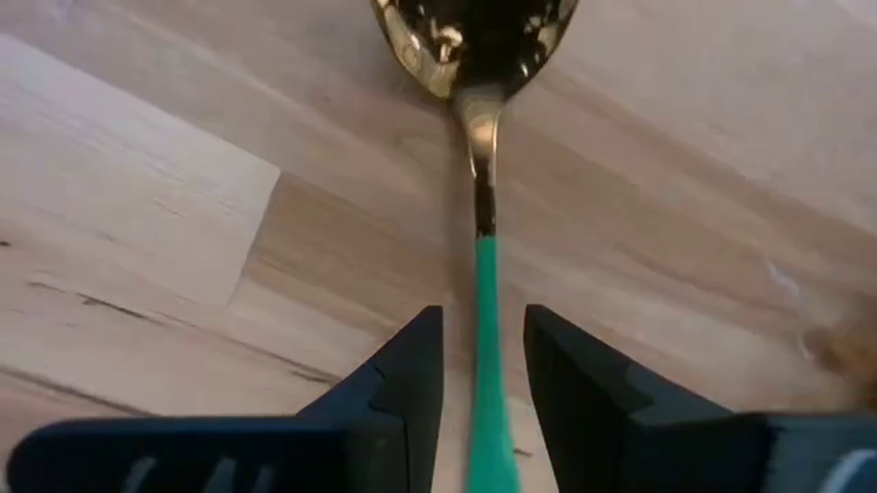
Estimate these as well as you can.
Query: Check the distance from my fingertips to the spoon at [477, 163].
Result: About 39 mm.
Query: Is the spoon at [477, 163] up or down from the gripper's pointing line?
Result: Up.
